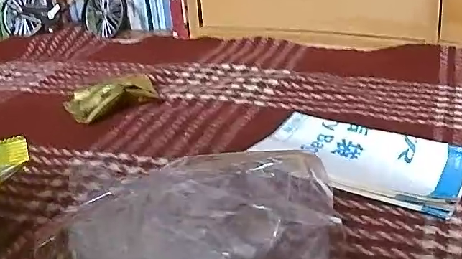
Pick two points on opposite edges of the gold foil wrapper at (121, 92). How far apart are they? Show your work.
Actual size ~ 6.6 cm
Edges: (68, 111), (152, 82)
Apparent size = sqrt((152 - 68)**2 + (111 - 82)**2) = 89 px
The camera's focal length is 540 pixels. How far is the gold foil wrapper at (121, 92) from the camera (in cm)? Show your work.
Distance = focal length * actual size / apparent size = 540 * 6.6 / 89 = 40.0 cm
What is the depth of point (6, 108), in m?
0.403
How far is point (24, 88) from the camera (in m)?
0.442
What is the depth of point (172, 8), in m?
0.563
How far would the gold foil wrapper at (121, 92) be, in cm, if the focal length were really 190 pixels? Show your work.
Distance = focal length * actual size / apparent size = 190 * 6.6 / 89 = 14.1 cm
